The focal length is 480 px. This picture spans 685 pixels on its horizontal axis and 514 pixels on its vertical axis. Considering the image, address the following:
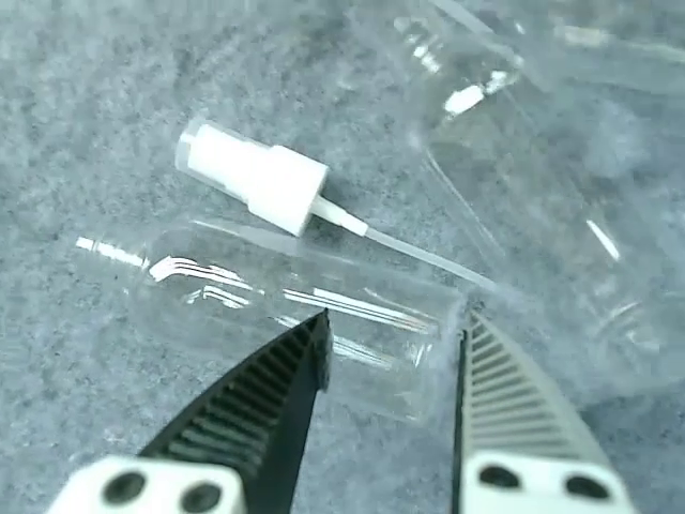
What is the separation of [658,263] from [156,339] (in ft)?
0.545

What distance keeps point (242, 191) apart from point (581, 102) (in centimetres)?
10.1

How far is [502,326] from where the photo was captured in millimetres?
157

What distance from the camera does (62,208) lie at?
164mm

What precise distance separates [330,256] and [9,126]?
113 mm

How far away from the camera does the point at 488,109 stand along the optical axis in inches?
5.52

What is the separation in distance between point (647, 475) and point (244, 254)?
0.514 feet

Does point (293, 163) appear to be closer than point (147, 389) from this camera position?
Yes

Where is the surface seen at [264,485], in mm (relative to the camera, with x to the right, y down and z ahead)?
(-13, 40, 84)

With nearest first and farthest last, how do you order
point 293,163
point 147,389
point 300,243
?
point 293,163
point 300,243
point 147,389

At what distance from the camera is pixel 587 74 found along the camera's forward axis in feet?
0.442

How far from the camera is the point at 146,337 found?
174 mm

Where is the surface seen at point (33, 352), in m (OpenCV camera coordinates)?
(-0.115, 0.036, 0.181)

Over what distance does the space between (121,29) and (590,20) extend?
134 mm

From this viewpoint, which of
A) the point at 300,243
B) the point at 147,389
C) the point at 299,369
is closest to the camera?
the point at 299,369

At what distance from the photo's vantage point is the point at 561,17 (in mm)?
132

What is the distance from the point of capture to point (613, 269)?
0.148m

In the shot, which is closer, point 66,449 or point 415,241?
point 415,241

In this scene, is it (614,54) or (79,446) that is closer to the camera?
(614,54)

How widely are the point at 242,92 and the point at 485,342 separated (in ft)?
0.328

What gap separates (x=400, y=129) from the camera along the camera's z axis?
14.4 cm

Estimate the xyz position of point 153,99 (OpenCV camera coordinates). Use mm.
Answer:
(-58, -48, 150)

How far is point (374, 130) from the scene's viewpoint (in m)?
0.145
